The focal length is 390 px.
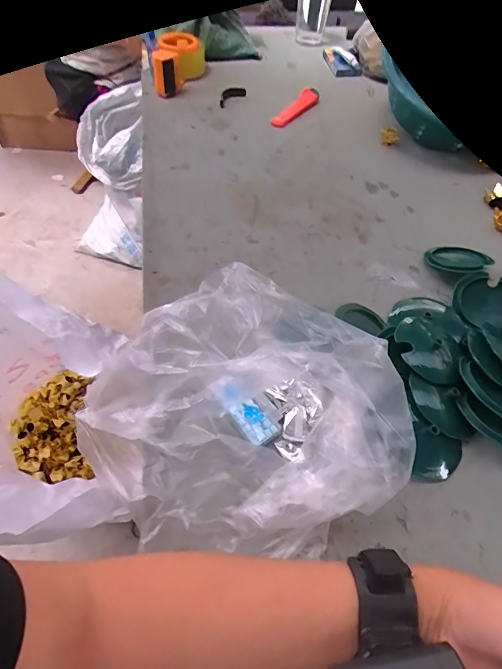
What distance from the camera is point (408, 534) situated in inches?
12.27

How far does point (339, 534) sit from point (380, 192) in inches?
17.93

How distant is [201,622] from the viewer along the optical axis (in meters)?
0.225

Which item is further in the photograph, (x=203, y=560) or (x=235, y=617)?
(x=203, y=560)

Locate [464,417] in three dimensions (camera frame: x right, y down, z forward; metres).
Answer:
(0.193, 0.075, 0.353)

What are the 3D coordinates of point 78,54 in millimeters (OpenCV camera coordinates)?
(-417, -675, 939)

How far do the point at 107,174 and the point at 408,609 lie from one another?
121.2 centimetres

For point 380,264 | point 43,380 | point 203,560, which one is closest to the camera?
point 203,560

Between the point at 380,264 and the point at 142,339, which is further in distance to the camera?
the point at 380,264

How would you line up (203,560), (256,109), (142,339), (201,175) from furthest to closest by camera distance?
(256,109) → (201,175) → (142,339) → (203,560)

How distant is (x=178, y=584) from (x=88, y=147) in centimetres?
115.1

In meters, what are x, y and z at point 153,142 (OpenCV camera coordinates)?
(-0.147, -0.289, 0.584)

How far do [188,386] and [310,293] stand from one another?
0.222 metres

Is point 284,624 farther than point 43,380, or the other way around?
point 43,380

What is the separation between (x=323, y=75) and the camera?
72.7 cm

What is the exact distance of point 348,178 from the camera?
0.572 meters

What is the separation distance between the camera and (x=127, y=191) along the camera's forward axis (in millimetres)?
1129

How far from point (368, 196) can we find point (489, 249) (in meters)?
0.173

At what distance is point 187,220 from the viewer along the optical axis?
19.63 inches

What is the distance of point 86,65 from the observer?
1.020m

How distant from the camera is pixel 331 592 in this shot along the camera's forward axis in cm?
24.3

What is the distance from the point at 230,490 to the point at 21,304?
29.9cm

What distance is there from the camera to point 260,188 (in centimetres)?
54.9
